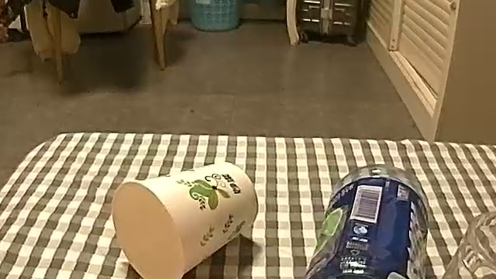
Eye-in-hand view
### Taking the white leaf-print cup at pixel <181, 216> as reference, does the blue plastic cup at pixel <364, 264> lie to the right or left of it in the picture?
right

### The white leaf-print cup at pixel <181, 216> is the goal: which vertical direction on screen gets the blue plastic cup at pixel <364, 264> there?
up

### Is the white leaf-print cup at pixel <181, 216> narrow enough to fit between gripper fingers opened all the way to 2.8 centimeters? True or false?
false

